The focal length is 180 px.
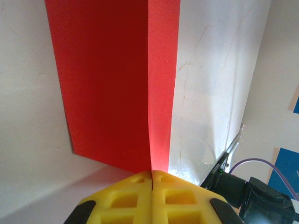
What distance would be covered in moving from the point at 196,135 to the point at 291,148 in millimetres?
517

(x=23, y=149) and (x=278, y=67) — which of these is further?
(x=278, y=67)

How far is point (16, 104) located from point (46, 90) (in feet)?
0.041

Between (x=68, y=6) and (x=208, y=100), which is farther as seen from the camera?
(x=208, y=100)

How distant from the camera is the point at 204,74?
22.0 cm

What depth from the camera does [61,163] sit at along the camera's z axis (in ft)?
0.305

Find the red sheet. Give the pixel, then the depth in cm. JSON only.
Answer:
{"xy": [107, 84], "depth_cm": 7.5}

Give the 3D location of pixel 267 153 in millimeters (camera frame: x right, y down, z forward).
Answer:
(408, 145, 628)

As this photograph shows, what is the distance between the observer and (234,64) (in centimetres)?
32.1

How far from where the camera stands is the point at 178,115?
0.191m

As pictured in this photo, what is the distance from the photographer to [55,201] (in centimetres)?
9.6

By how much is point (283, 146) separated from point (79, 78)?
71.0cm

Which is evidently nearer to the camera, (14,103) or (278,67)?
(14,103)

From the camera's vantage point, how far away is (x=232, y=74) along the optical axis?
13.15 inches

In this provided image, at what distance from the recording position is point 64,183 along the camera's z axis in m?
0.098

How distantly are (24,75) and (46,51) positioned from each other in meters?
0.013

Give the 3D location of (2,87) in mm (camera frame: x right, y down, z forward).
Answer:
(-53, -9, 65)

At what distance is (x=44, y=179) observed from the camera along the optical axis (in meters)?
0.087
